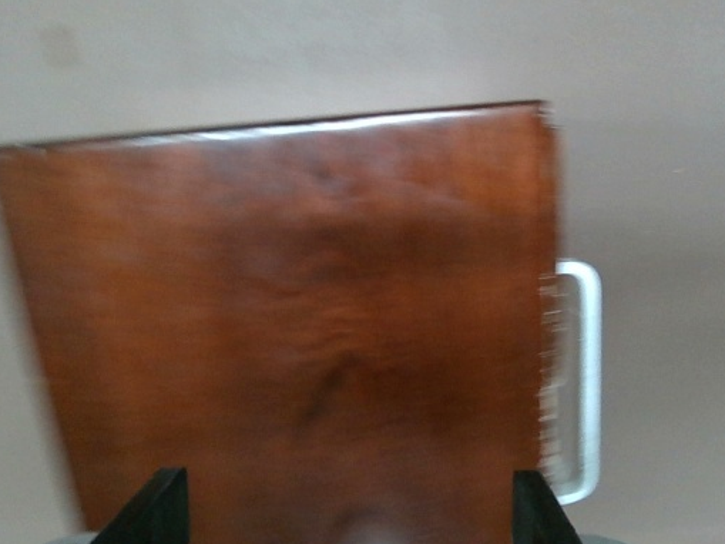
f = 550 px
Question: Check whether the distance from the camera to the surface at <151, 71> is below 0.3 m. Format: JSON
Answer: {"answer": false}

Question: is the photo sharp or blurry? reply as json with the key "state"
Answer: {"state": "blurry"}

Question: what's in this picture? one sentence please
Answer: a blurry view of a shiny reddish-brown wooden-looking panel with a pale handle at its right edge, against a plain greyish surface, with two dark gripper tips at the bottom.

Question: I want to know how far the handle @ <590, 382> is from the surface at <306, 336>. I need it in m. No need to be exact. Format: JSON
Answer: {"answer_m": 0.34}

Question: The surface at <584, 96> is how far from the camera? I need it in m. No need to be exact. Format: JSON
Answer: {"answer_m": 0.44}

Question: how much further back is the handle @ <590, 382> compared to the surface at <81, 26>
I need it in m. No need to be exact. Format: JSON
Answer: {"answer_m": 0.07}

